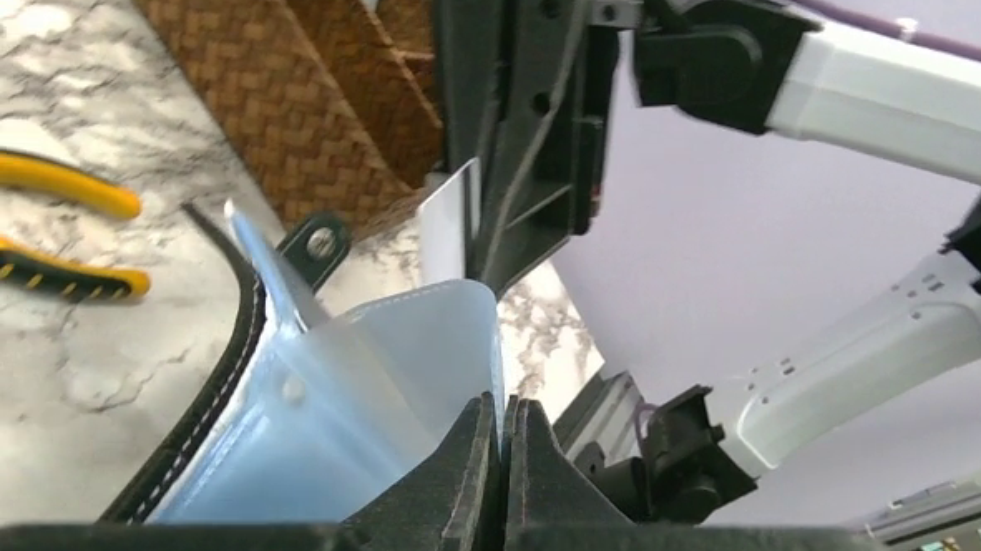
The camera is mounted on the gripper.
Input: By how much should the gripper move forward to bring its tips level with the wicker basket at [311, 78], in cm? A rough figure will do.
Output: 25
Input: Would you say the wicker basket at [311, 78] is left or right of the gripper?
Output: left
